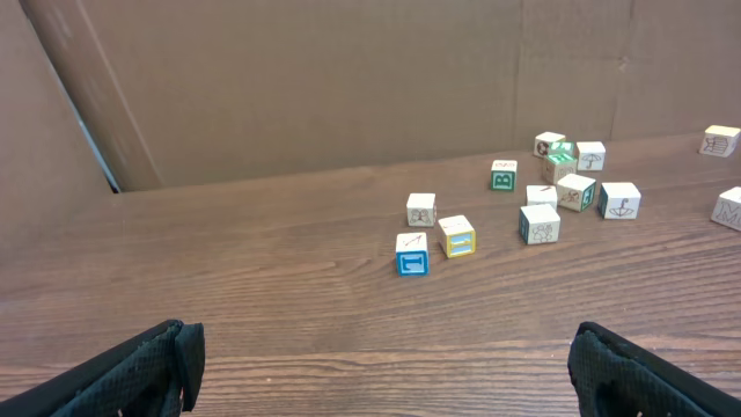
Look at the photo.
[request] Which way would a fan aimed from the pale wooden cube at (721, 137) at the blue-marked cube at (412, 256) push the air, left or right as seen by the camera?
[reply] left
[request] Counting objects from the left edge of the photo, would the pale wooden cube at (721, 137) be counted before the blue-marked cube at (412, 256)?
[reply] no
